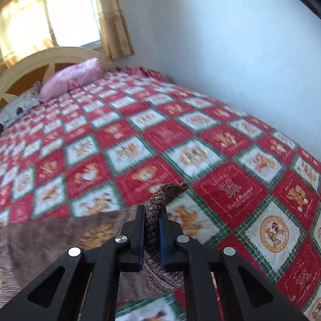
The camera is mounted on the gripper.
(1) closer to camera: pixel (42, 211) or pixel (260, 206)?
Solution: pixel (260, 206)
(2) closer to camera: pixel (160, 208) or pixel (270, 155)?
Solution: pixel (160, 208)
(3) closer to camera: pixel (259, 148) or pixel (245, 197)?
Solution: pixel (245, 197)
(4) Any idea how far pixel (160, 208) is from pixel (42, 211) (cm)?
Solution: 24.8
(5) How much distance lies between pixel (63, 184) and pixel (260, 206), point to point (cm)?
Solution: 34.3
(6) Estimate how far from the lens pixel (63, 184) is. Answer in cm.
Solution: 25.4
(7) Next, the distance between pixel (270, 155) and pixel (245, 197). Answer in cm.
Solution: 13.7
